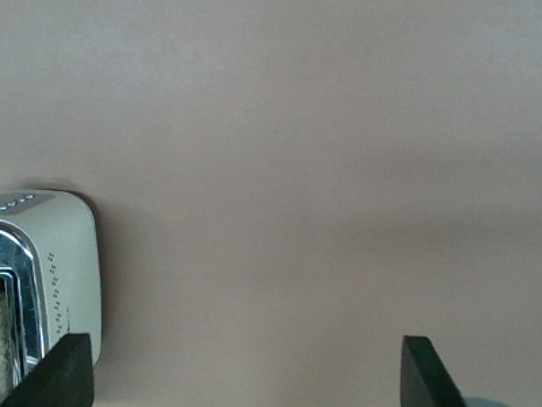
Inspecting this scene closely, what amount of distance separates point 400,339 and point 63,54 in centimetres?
56.7

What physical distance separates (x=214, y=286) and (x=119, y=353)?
0.16 meters

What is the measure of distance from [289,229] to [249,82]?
0.19m

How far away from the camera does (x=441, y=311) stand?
27.57 inches

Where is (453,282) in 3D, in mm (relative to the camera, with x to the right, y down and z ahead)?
(239, 103, 692)

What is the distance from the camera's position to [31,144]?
66.2cm

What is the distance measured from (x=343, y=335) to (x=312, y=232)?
0.15 meters

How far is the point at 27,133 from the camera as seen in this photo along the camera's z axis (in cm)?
65.9

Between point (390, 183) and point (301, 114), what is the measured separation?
0.14 meters

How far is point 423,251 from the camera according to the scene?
26.92 inches

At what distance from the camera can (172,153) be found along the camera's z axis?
66.2 cm

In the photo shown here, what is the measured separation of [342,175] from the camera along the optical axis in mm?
665

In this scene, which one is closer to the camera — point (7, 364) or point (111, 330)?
point (7, 364)

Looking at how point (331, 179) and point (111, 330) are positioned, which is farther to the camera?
point (111, 330)

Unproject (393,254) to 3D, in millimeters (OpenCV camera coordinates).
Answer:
(159, 65, 685)

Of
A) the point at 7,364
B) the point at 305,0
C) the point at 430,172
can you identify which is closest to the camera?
the point at 7,364

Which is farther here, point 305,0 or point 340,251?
point 340,251

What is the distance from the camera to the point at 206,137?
658 millimetres

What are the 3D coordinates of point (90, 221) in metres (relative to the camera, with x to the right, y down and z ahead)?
(-0.222, 0.022, 0.652)

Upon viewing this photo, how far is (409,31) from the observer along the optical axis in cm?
62.8

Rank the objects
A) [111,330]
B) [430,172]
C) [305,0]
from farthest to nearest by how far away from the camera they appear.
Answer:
[111,330] > [430,172] > [305,0]

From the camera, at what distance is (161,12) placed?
627 mm

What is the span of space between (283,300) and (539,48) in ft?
1.49
